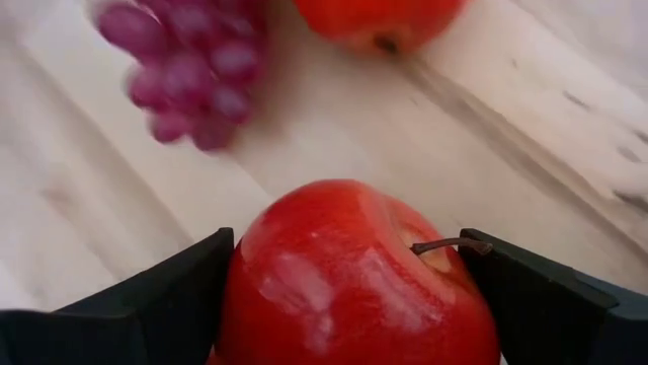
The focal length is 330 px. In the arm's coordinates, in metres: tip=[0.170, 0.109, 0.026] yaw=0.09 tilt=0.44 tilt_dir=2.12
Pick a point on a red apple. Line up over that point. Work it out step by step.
Red apple: pixel (338, 300)
Where the gripper would land: (353, 240)
Gap right in the picture ≈ 0.001 m
Gap up in the picture ≈ -0.008 m
Picture right, in the arm's axes = (cos(yaw), sin(yaw)) = (cos(0.09), sin(0.09)) = (0.996, 0.090)
Picture up, in the arm's axes = (-sin(yaw), cos(yaw)) = (-0.090, 0.996)
Move = gap right × picture right + gap up × picture up = 0.001 × (0.996, 0.090) + (-0.008) × (-0.090, 0.996) = (0.002, -0.008) m
New position = tip + move = (0.170, 0.109) + (0.002, -0.008) = (0.172, 0.101) m
Length of the move = √(0.002² + (-0.008)²) = 0.008 m
Lined up before the move (within 0.02 m)? 0.008 < 0.02, so yes
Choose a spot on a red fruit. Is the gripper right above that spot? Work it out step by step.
Red fruit: pixel (388, 26)
Where the gripper would land: (353, 240)
Gap right in the picture ≈ 0.012 m
Gap up in the picture ≈ 0.072 m
Picture right, in the arm's axes = (cos(yaw), sin(yaw)) = (cos(0.09), sin(0.09)) = (0.996, 0.090)
Picture up, in the arm's axes = (-sin(yaw), cos(yaw)) = (-0.090, 0.996)
Move = gap right × picture right + gap up × picture up = 0.012 × (0.996, 0.090) + 0.072 × (-0.090, 0.996) = (0.005, 0.073) m
New position = tip + move = (0.170, 0.109) + (0.005, 0.073) = (0.175, 0.182) m
Length of the move = √(0.005² + 0.073²) = 0.073 m
Lined up (within 0.02 m)? 0.073 ≥ 0.02, so no
